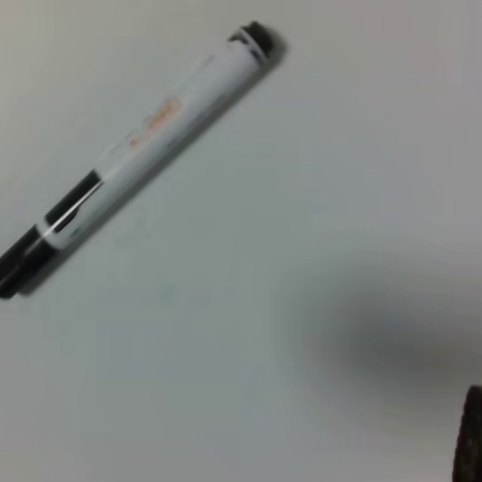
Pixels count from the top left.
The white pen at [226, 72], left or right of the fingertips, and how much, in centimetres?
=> Close to 2 centimetres right.
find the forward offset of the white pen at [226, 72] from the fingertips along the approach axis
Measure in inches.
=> Looks like 6 inches.
